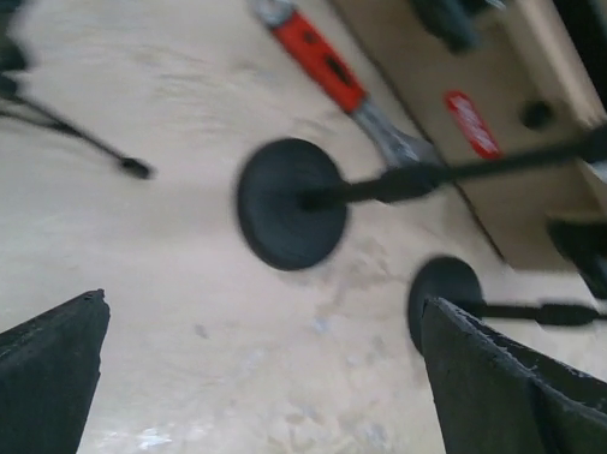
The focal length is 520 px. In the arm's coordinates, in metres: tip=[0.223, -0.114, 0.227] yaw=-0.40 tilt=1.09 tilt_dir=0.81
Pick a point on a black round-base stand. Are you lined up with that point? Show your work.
Black round-base stand: pixel (293, 234)
Going straight down, the gripper lands at: (79, 297)
Offset right in the image: about 0.158 m
Offset up in the image: about 0.050 m
Image right, in the arm's axes = (cos(yaw), sin(yaw)) = (cos(-0.40), sin(-0.40)) = (0.921, -0.389)
Image up, in the arm's axes = (-sin(yaw), cos(yaw)) = (0.389, 0.921)
Move = offset right * image right + offset up * image up = 0.158 * (0.921, -0.389) + 0.050 * (0.389, 0.921) = (0.165, -0.015) m
New position = tip + move = (0.223, -0.114) + (0.165, -0.015) = (0.388, -0.129) m
Distance to move = sqrt(0.165^2 + (-0.015)^2) = 0.166 m
Lined up (within 0.02 m)? 0.166 >= 0.02, so no
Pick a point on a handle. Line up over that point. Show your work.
Handle: pixel (301, 39)
Going straight down, the gripper lands at: (79, 297)
Offset right in the image: about 0.158 m
Offset up in the image: about 0.216 m
Image right, in the arm's axes = (cos(yaw), sin(yaw)) = (cos(-0.40), sin(-0.40)) = (0.921, -0.389)
Image up, in the arm's axes = (-sin(yaw), cos(yaw)) = (0.389, 0.921)
Move = offset right * image right + offset up * image up = 0.158 * (0.921, -0.389) + 0.216 * (0.389, 0.921) = (0.230, 0.137) m
New position = tip + move = (0.223, -0.114) + (0.230, 0.137) = (0.453, 0.023) m
Distance to move = sqrt(0.230^2 + 0.137^2) = 0.268 m
Lined up already (within 0.02 m)? 0.268 >= 0.02, so no
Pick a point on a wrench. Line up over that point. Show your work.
Wrench: pixel (403, 149)
Going straight down, the gripper lands at: (79, 297)
Offset right in the image: about 0.287 m
Offset up in the image: about 0.143 m
Image right, in the arm's axes = (cos(yaw), sin(yaw)) = (cos(-0.40), sin(-0.40)) = (0.921, -0.389)
Image up, in the arm's axes = (-sin(yaw), cos(yaw)) = (0.389, 0.921)
Move = offset right * image right + offset up * image up = 0.287 * (0.921, -0.389) + 0.143 * (0.389, 0.921) = (0.320, 0.020) m
New position = tip + move = (0.223, -0.114) + (0.320, 0.020) = (0.543, -0.094) m
Distance to move = sqrt(0.320^2 + 0.020^2) = 0.321 m
Lined up already (within 0.02 m)? 0.321 >= 0.02, so no
